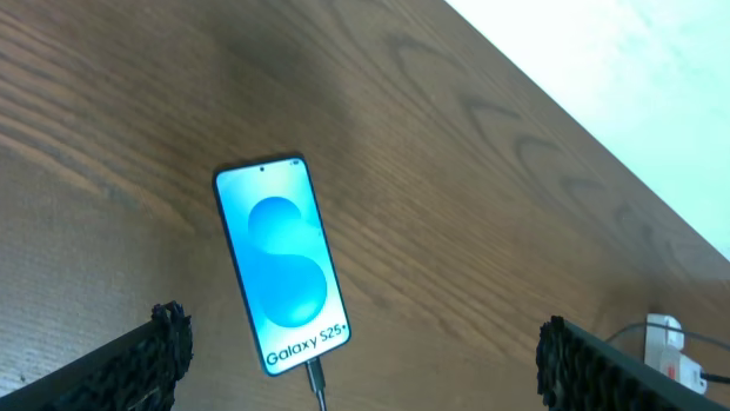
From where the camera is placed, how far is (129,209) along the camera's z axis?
0.25m

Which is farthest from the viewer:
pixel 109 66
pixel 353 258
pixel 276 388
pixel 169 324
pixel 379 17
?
pixel 379 17

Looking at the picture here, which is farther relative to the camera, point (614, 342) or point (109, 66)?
point (614, 342)

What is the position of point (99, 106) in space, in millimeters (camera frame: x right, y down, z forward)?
(-176, -66, 251)

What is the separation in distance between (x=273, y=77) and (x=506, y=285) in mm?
328

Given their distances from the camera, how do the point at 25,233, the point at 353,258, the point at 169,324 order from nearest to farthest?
1. the point at 169,324
2. the point at 25,233
3. the point at 353,258

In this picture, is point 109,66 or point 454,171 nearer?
point 109,66

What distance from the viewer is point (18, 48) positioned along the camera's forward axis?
9.15 inches

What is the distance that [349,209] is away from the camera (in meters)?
0.34

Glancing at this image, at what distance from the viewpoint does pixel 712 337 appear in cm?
70.9

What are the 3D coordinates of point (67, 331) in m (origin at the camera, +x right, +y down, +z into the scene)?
(-0.180, 0.076, 0.228)

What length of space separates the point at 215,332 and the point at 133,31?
221 millimetres

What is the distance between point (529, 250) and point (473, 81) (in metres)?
0.21

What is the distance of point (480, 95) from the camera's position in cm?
45.1

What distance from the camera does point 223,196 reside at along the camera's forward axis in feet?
0.91

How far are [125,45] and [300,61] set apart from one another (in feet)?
0.43

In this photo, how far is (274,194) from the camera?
0.30m

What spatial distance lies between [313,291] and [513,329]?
0.833ft

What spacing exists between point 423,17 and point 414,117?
12.0 cm

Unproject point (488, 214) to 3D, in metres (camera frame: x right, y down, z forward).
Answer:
(0.139, 0.011, 0.432)

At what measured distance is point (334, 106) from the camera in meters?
0.34

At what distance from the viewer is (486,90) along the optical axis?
1.500ft

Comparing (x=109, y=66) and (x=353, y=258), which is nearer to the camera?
(x=109, y=66)
